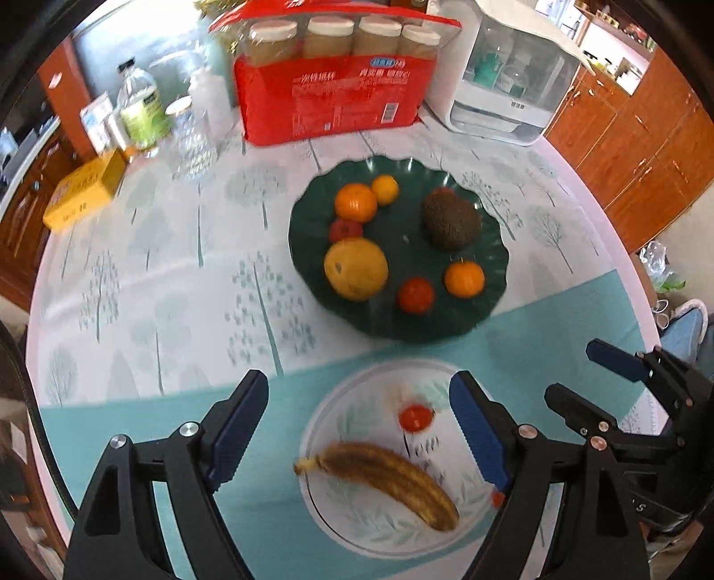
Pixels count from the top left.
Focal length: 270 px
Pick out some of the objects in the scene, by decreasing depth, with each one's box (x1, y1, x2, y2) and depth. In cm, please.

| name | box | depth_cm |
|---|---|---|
| dark green plate | [289, 156, 509, 343] | 29.6 |
| clear glass jar | [166, 96, 217, 180] | 29.2 |
| yellow round fruit | [371, 174, 399, 207] | 28.7 |
| clear plastic bottle | [188, 67, 235, 144] | 27.3 |
| red cherry tomato | [328, 220, 363, 244] | 26.0 |
| dark brown avocado | [421, 188, 481, 251] | 24.8 |
| red cherry tomato | [397, 278, 435, 315] | 24.2 |
| yellow round fruit | [324, 238, 388, 302] | 22.4 |
| red cherry tomato | [399, 404, 434, 434] | 21.0 |
| red cherry tomato | [492, 490, 506, 509] | 18.9 |
| brown banana | [294, 442, 459, 531] | 18.0 |

